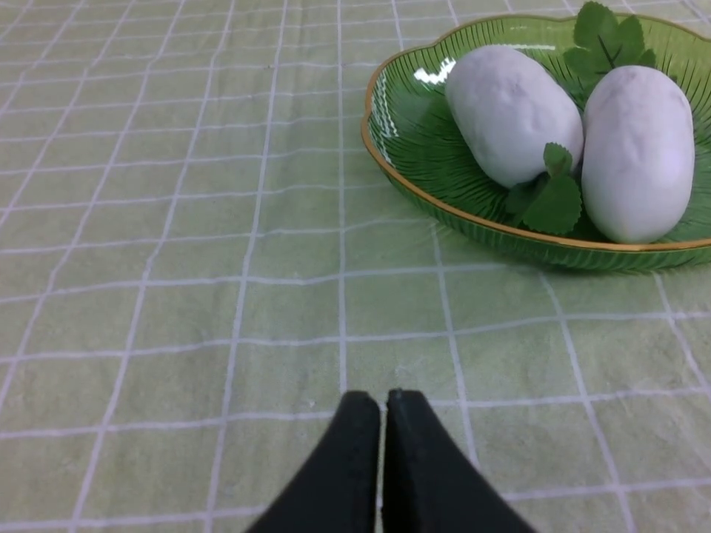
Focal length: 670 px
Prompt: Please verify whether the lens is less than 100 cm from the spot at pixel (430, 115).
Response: yep

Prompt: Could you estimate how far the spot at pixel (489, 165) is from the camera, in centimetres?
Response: approximately 35.2 cm

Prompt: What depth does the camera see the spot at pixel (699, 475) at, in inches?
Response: approximately 9.2 in

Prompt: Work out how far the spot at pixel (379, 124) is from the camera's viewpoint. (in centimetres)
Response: approximately 38.1 cm

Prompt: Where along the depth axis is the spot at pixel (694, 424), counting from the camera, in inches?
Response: approximately 9.8 in

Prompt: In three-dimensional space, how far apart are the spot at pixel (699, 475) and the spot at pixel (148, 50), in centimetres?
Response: approximately 48.6 cm

